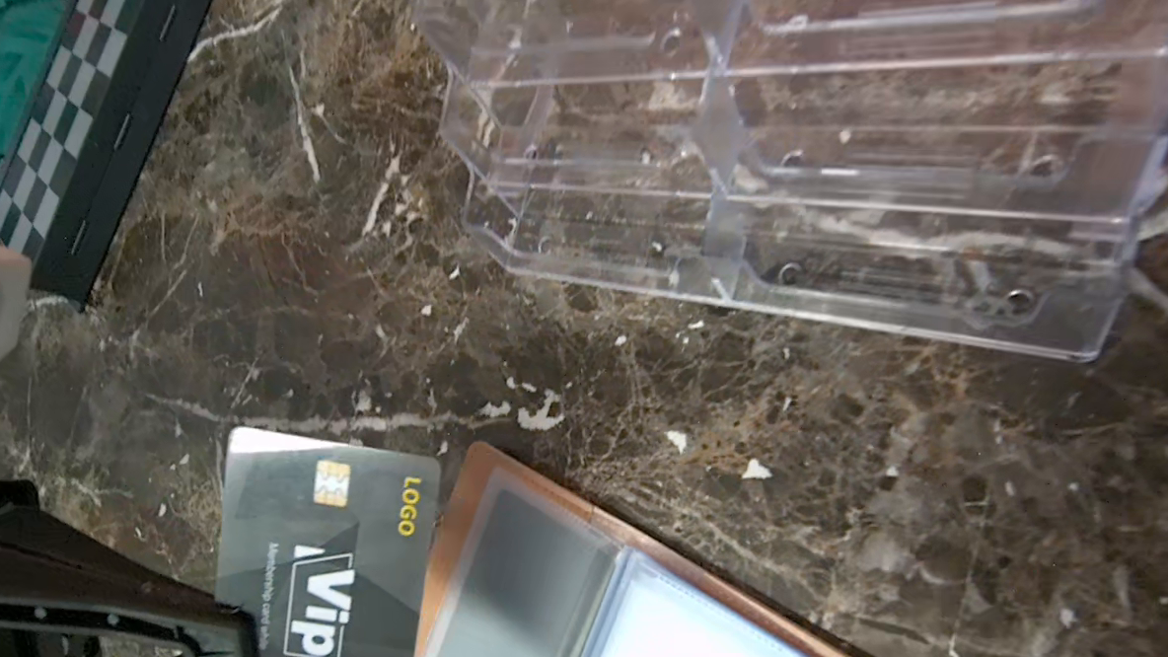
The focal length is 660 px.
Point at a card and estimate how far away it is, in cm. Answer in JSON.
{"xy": [325, 506], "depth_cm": 17.3}
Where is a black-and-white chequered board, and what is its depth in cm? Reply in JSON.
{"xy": [36, 174], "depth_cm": 46.6}
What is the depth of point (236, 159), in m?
0.403
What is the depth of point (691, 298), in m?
0.229
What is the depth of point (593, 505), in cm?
22.8
